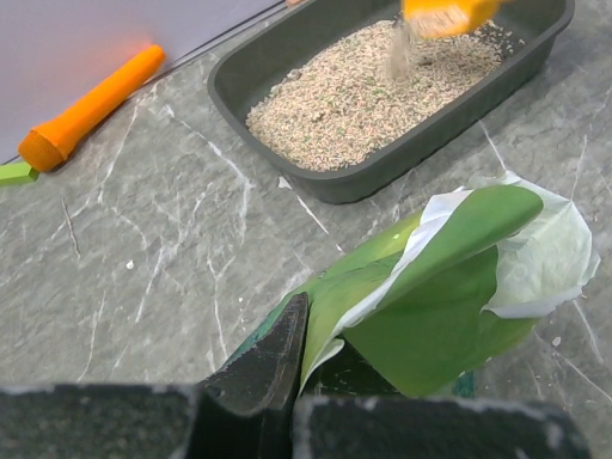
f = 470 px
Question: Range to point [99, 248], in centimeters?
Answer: 51.0 cm

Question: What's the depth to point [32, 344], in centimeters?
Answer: 45.9 cm

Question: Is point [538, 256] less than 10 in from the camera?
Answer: Yes

